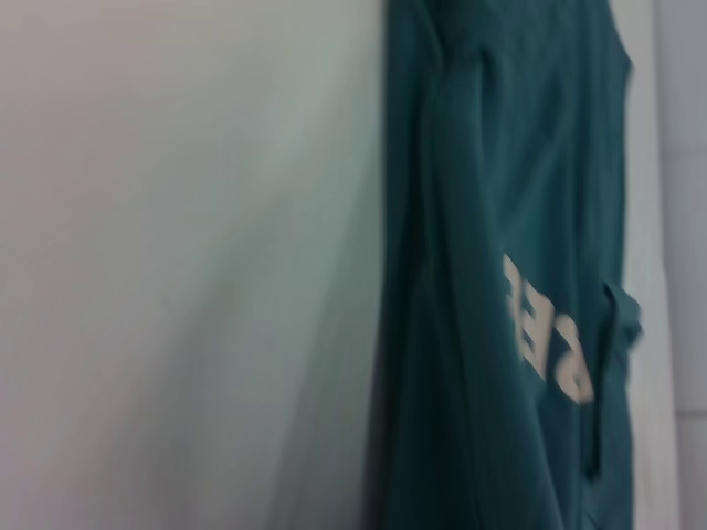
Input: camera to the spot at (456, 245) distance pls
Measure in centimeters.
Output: 23.6 centimeters
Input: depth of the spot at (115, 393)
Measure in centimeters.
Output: 14.5 centimeters
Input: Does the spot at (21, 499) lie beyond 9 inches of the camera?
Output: no
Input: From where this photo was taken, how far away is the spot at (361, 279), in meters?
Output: 0.237 meters
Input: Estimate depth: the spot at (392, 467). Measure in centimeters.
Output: 23.4 centimeters
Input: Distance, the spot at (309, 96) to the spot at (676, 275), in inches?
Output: 33.2 inches
